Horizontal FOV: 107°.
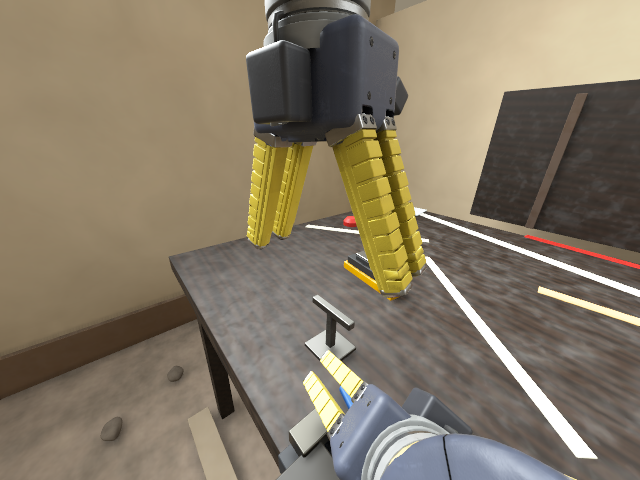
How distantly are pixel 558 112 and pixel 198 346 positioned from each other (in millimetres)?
2000

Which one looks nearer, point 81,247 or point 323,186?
point 81,247

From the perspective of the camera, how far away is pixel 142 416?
1.024 metres

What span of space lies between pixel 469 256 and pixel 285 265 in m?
0.625

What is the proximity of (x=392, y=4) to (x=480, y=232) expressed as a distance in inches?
74.89

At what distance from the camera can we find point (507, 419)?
0.345 metres

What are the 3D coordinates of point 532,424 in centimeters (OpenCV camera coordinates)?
(30.1, 26.2, 34.0)

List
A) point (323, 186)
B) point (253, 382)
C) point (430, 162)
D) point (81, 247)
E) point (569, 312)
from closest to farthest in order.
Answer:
point (253, 382)
point (569, 312)
point (81, 247)
point (430, 162)
point (323, 186)

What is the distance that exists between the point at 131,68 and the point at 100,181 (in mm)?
505

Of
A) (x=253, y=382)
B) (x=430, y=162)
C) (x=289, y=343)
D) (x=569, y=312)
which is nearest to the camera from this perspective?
(x=253, y=382)

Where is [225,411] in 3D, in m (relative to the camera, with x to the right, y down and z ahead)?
(-0.400, 0.725, 1.015)

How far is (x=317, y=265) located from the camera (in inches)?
29.15

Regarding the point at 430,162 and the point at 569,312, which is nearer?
the point at 569,312

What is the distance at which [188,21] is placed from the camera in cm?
109.3

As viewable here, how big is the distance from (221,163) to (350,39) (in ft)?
4.697

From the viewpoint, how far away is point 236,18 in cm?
120.6

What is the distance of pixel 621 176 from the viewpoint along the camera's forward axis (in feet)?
2.787

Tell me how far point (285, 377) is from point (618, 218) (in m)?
1.282

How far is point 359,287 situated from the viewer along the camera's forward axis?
63.8cm

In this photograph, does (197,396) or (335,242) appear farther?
(197,396)

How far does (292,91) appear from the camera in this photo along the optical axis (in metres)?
0.126

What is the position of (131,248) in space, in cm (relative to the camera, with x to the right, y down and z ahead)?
(-96.6, 4.4, 123.0)

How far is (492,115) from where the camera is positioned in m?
1.377
